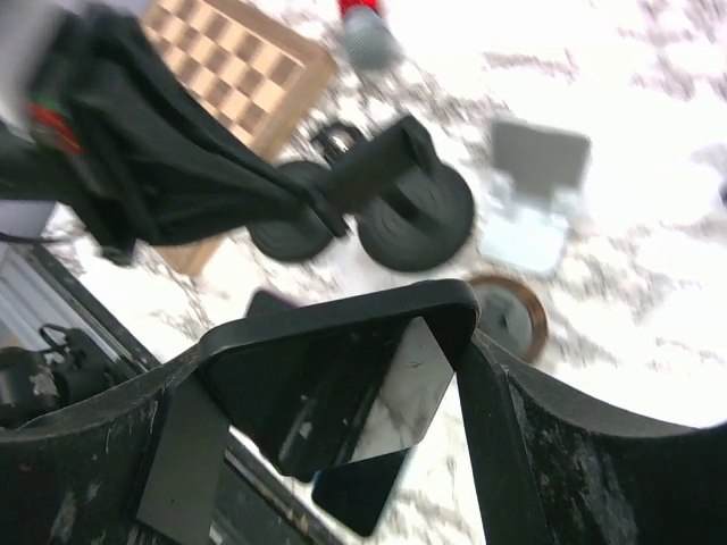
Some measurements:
Query: Tell me if point (252, 463) is farther away than the phone at (325, 409).
Result: Yep.
Query: Could you tell me how far apart the phone at (325, 409) and point (149, 253) really are?
Result: 49.5 centimetres.
Query: What's the camera's distance to point (535, 192)?
Result: 34.2 centimetres.
Query: Point (200, 110) or point (149, 253), which one's closer?
Result: Point (200, 110).
